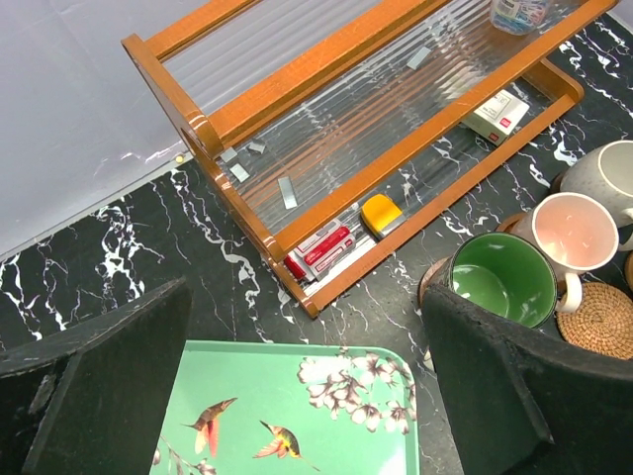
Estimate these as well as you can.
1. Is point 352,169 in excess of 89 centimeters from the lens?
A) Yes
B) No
B
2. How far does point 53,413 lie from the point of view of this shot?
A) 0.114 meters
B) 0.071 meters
B
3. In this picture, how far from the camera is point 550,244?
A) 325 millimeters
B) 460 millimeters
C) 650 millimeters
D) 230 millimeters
B
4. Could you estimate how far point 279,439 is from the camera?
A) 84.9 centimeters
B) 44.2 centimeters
B
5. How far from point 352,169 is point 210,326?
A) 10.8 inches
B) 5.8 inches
A
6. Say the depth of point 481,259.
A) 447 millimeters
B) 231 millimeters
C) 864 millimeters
A
